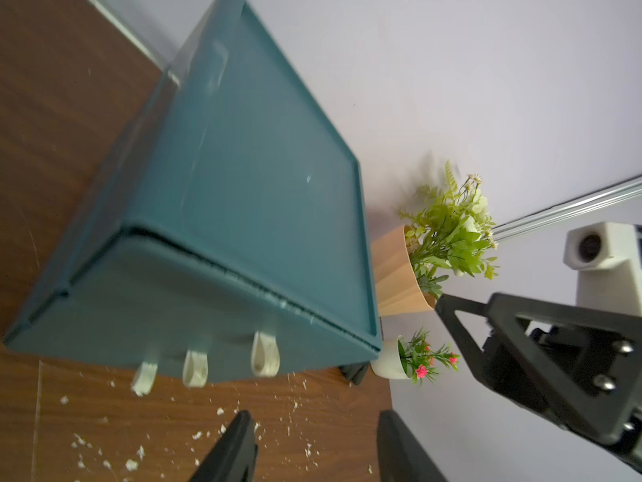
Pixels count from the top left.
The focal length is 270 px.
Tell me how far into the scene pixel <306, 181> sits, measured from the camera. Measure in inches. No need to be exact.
8 in.
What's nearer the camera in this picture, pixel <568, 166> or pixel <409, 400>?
Pixel <568, 166>.
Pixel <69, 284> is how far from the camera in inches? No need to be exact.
4 in.
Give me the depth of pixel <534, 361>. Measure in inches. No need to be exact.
6 in.
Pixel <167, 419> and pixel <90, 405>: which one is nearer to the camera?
Pixel <90, 405>.
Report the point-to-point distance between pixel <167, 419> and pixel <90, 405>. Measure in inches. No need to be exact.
3 in.
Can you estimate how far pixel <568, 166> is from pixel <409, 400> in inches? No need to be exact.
25 in.
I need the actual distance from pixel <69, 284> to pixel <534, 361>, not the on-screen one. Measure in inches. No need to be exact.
9 in.
